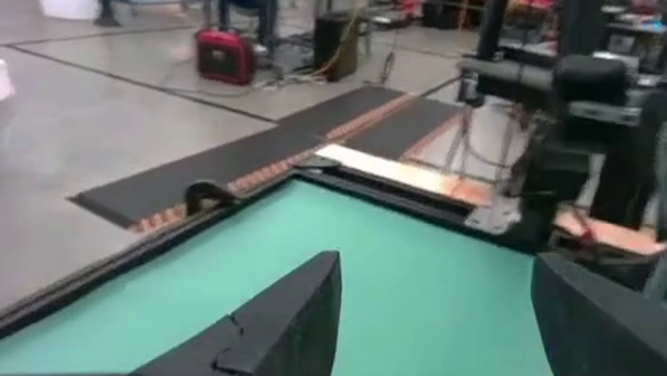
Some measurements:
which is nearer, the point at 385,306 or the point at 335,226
The point at 385,306

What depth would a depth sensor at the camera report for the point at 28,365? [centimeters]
48.1 centimeters

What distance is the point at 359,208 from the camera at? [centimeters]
86.1 centimeters

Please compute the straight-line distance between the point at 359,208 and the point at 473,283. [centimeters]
24.8 centimeters

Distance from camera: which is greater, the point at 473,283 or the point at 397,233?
The point at 397,233

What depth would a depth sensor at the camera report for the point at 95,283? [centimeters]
59.1 centimeters

